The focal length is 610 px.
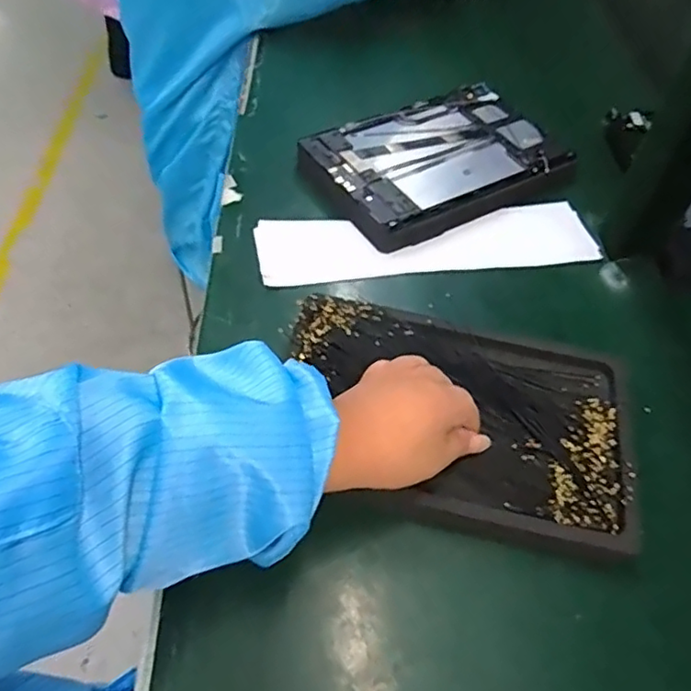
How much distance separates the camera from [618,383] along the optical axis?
0.452m

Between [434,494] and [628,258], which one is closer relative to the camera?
[434,494]

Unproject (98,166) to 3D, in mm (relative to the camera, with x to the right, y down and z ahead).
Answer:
(-709, -514, 1758)

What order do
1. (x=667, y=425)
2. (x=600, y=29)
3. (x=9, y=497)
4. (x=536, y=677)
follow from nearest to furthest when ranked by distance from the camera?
(x=9, y=497)
(x=536, y=677)
(x=667, y=425)
(x=600, y=29)

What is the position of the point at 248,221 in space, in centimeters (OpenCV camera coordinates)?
(-8.9, -11.3, 56.2)

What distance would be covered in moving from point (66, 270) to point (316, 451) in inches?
59.94

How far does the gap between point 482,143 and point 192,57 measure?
1.434 feet

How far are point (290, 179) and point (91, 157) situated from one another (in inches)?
58.10

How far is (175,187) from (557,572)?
2.777 ft

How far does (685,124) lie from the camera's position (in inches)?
17.71

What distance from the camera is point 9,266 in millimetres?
1690

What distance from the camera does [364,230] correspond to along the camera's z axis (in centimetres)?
53.8

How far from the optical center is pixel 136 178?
162.7 centimetres

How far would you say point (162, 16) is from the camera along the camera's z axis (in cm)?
79.3

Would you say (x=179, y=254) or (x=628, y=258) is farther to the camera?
(x=179, y=254)

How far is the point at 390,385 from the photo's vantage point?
38.0 centimetres

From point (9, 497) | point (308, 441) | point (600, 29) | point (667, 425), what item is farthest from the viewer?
point (600, 29)

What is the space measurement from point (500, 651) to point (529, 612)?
30mm

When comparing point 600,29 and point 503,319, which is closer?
point 503,319

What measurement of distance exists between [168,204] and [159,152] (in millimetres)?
112

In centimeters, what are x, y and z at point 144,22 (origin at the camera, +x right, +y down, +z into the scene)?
(-26.7, -43.0, 81.4)

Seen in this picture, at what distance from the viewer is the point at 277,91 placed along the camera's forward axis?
107.9 cm

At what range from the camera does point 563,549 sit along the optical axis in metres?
0.378
